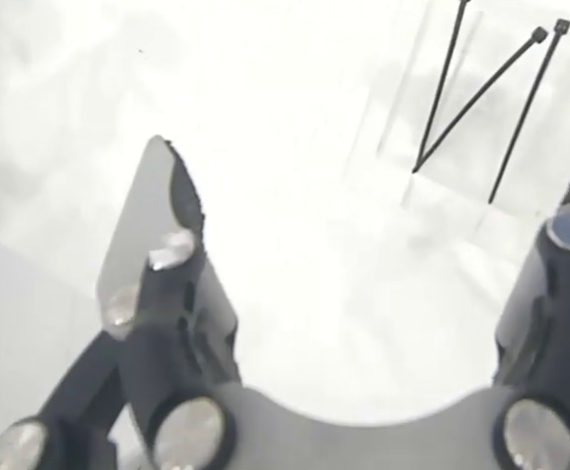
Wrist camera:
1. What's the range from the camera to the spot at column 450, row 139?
About 20.8 centimeters
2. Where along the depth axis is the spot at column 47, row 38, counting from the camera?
About 30.4 centimeters
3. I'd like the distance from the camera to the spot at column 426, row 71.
About 19.9 centimeters
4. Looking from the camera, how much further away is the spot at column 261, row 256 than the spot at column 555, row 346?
About 23.6 centimeters
